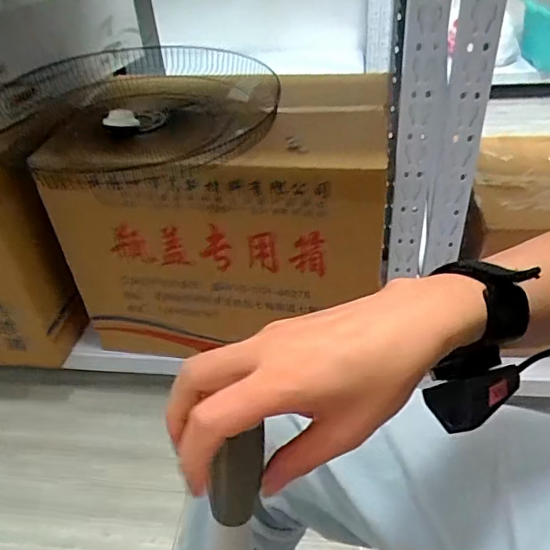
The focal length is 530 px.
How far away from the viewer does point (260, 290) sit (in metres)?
1.05

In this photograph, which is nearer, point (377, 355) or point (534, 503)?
point (377, 355)

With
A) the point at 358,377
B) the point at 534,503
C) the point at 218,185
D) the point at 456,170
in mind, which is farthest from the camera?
the point at 218,185

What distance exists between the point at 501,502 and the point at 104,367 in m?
1.01

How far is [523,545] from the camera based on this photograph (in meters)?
0.41

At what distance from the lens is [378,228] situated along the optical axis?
933mm

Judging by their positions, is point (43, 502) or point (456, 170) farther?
point (43, 502)

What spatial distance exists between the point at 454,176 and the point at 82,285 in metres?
0.75

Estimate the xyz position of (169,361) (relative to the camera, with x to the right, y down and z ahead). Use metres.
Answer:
(-0.238, 0.197, 1.208)

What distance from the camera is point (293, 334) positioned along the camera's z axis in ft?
0.89

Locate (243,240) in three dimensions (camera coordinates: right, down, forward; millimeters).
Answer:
(-57, -61, 959)

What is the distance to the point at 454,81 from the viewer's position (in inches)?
27.32

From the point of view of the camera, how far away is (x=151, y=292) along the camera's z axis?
109.5 cm

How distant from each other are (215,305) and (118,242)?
0.23 meters

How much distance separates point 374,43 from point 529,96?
0.75 m

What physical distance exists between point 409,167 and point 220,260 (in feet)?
1.29

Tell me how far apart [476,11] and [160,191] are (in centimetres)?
54.3

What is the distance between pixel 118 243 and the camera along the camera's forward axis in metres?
1.02

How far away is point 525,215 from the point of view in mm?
935

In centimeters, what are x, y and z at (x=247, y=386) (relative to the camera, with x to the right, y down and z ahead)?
(-1.3, 5.3, 25.6)

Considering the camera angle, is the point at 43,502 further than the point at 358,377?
Yes

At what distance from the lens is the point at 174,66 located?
125.5 cm

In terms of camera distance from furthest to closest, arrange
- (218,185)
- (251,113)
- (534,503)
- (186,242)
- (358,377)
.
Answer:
(251,113) → (186,242) → (218,185) → (534,503) → (358,377)
